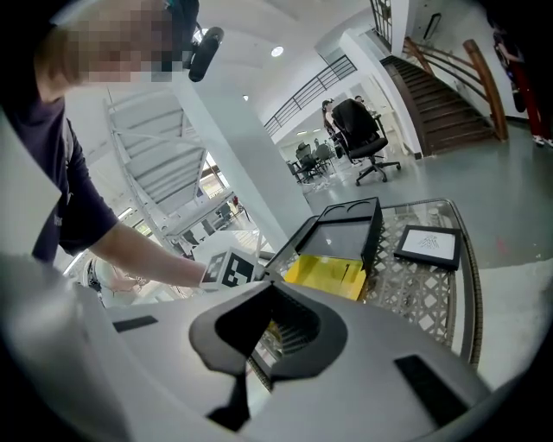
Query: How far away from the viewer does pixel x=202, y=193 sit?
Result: About 4598 mm.
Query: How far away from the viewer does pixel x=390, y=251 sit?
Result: About 282 mm.
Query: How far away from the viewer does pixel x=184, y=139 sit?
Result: About 604 mm.
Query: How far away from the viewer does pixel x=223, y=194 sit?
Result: About 751 mm.
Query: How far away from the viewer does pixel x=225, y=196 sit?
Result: About 756 mm.
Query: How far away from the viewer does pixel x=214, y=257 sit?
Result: About 216 mm.
